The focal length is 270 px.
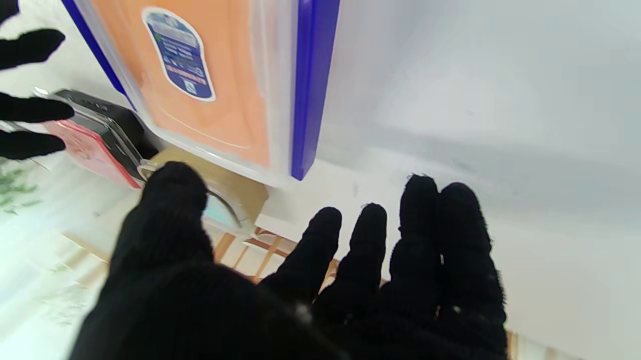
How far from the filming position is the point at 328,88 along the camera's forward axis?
0.21 m

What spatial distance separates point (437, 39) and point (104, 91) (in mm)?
402

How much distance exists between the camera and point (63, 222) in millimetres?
619

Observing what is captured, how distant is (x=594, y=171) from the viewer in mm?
182

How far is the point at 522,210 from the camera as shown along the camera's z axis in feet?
0.76

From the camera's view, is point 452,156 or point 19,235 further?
point 19,235

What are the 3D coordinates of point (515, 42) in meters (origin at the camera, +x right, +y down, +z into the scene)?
(0.106, -0.073, 0.147)

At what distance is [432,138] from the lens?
212 millimetres

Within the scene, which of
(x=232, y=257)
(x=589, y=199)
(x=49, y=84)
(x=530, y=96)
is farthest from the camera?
(x=232, y=257)

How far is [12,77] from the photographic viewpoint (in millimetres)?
429

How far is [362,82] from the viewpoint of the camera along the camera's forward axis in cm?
20.0

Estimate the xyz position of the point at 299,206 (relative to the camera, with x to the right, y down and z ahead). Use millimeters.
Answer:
(-30, 41, 381)

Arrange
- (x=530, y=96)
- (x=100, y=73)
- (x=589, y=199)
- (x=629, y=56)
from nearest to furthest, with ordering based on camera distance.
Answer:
(x=629, y=56), (x=530, y=96), (x=589, y=199), (x=100, y=73)

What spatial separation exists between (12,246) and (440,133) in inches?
33.48

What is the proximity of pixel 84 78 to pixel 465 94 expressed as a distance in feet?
1.44

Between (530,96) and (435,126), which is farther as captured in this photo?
(435,126)

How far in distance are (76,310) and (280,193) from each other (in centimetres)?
47.6

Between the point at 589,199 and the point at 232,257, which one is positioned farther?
the point at 232,257

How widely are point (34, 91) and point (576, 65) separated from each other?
673 millimetres

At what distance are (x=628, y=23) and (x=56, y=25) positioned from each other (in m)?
0.47

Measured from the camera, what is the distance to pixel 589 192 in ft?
0.64

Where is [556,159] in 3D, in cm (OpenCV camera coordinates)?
(16.2, -1.2, 18.6)

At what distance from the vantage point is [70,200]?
660 mm
